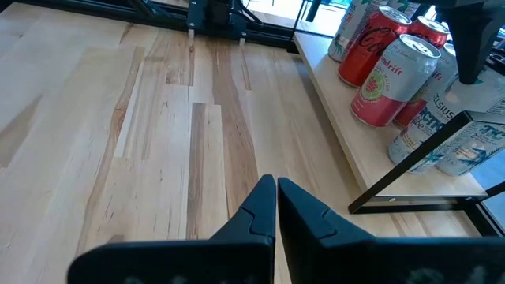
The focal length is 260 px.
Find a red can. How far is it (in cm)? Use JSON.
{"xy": [427, 28], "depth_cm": 39.8}
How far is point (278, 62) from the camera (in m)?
0.54
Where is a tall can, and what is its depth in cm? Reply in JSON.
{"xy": [344, 39], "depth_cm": 47.4}
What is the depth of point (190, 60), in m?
0.47
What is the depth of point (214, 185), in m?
0.31
